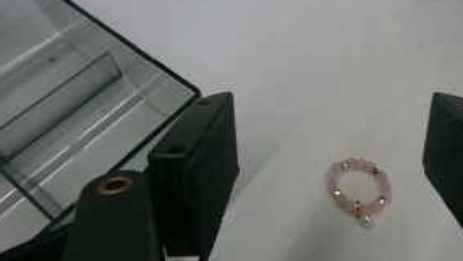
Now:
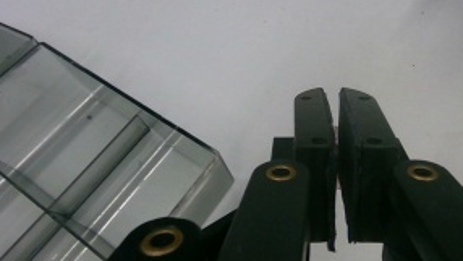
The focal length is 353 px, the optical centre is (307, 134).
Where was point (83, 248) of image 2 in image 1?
[20, 198]
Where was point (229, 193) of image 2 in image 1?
hidden
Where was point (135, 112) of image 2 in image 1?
[107, 49]
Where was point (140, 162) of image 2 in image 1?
[103, 111]
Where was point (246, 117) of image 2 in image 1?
[234, 78]
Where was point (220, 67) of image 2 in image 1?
[211, 25]
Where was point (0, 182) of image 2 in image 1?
out of view
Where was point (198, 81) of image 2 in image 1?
[183, 37]
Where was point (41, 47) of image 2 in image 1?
out of view
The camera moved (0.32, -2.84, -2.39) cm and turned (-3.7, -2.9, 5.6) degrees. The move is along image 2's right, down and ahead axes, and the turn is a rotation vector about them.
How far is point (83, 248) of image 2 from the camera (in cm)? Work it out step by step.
In image 1: (20, 198)
Lens distortion: small
Without the rotation = (20, 198) rotated by (3.7, 2.9, -5.6) degrees = (58, 198)
Parallax in y = 198 − 248 = -50 px
Pixels from centre = 198 − 134 = 64 px
Depth = (focal length × move down − pixels from centre × move ahead) ÷ parallax = (353 × (-2.84) − 64 × (-2.39)) ÷ (-50) = (-1002.52 − (-152.96)) ÷ (-50) = -849.56 ÷ (-50) = 17.0 cm
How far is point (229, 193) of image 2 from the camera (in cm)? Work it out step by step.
In image 1: hidden, so can't triangulate
Estimated depth ≈ 19.0 cm
